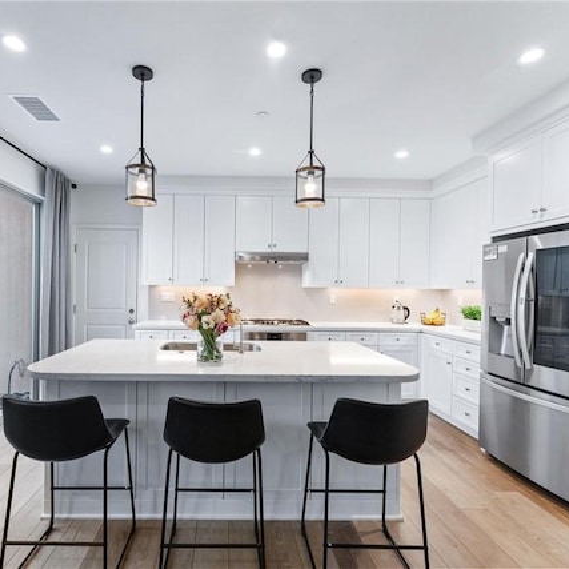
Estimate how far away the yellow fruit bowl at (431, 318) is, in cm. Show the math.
Endpoints: (419, 318), (446, 318)
Real size ≈ 31.9 cm
Size in pixels = 446 − 419 = 27 px
Focal length ≈ 400 px
Depth = focal length × real size / size in pixels = 400 × 31.9 / 27 = 472.6 cm
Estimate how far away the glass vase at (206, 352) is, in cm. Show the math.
Endpoints: (200, 336), (200, 362)
Real size ≈ 15.6 cm
Size in pixels = 362 − 336 = 26 px
Depth = focal length × real size / size in pixels = 400 × 15.6 / 26 = 240.0 cm
